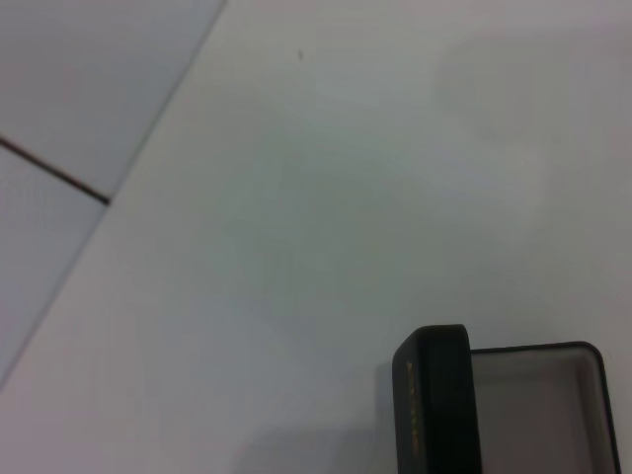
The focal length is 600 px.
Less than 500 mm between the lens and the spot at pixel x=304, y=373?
yep
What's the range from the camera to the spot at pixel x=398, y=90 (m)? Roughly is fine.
about 0.33 m
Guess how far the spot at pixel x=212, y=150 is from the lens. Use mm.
about 359 mm
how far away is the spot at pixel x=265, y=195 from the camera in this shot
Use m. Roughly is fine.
about 0.34 m
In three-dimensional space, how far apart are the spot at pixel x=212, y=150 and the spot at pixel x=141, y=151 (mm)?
about 45 mm
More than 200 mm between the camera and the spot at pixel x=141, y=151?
yep
